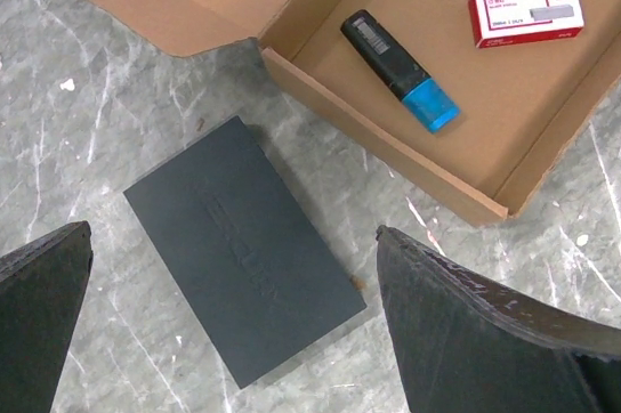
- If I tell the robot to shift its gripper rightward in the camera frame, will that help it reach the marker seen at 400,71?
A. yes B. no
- A. yes
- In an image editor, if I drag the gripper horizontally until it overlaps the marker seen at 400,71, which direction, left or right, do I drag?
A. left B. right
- B. right
